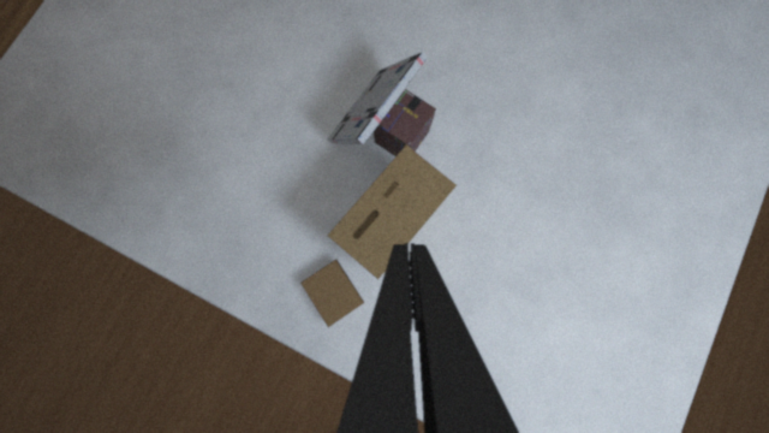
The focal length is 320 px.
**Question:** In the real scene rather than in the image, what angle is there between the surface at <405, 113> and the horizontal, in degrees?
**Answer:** 0°

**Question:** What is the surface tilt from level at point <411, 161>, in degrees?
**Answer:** 0°

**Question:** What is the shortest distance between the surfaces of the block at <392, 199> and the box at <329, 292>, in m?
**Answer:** 0.016 m

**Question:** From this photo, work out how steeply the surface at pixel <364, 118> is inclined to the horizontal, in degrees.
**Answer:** 55°

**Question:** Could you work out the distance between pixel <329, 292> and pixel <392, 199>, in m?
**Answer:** 0.122 m

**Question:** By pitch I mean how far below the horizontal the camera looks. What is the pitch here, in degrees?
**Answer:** 82°

